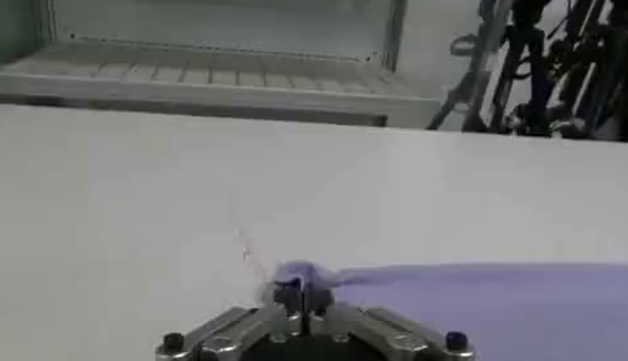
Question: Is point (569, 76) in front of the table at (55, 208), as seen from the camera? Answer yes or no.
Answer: no

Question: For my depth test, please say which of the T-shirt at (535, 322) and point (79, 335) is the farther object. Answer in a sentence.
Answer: I think the T-shirt at (535, 322).

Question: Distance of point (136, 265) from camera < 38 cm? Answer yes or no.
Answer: yes

